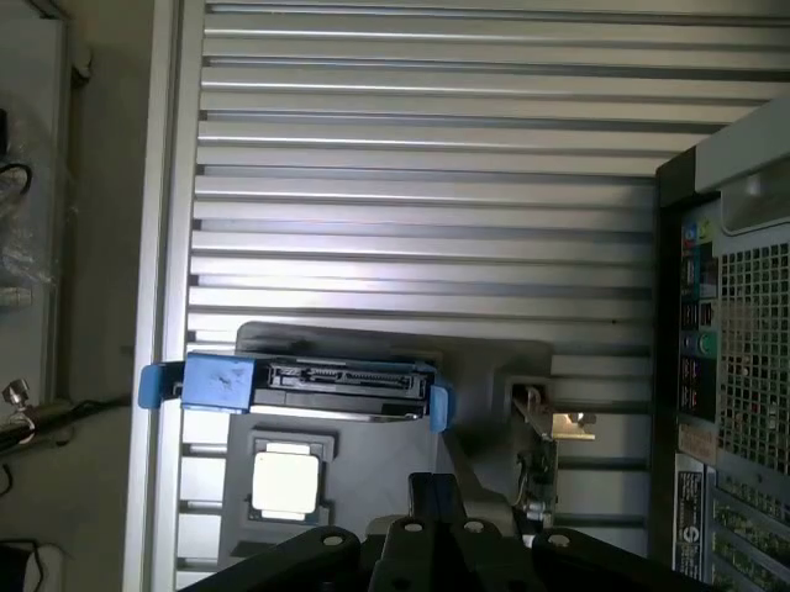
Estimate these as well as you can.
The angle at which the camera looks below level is 87°.
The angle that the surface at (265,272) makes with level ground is 0°.
